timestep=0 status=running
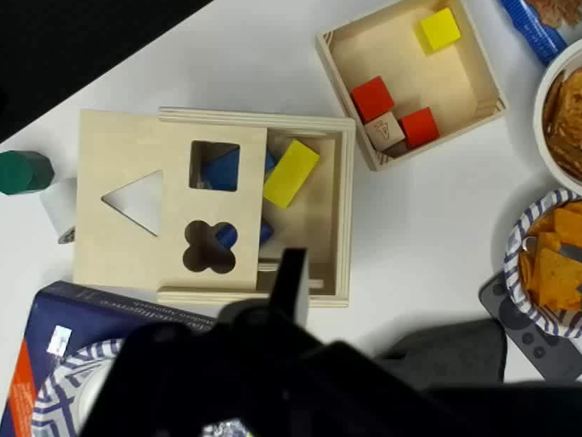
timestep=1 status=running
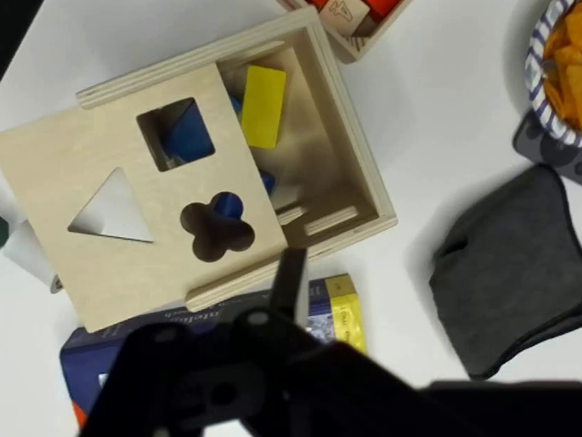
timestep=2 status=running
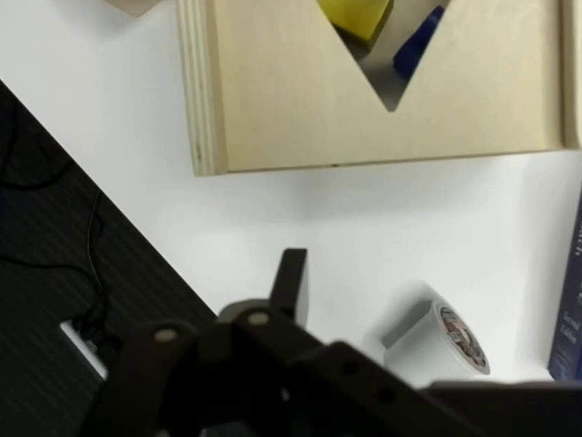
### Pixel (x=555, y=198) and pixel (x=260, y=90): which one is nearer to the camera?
Pixel (x=260, y=90)

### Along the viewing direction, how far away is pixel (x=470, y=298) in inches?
Approximately 12.5 inches

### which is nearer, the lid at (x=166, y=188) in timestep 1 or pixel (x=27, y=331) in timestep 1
The lid at (x=166, y=188) in timestep 1

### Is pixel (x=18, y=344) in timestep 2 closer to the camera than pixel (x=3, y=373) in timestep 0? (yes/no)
No

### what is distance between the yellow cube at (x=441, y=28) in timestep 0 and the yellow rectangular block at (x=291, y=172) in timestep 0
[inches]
Approximately 7.8 inches

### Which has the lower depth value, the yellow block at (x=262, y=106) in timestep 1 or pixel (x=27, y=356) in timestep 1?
The yellow block at (x=262, y=106) in timestep 1

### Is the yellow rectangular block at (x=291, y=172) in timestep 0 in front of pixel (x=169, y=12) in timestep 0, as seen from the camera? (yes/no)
Yes

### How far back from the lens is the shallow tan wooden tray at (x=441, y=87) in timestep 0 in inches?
Approximately 19.7 inches

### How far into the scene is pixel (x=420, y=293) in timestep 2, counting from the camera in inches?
Approximately 12.7 inches

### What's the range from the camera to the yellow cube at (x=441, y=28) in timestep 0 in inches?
Approximately 18.7 inches

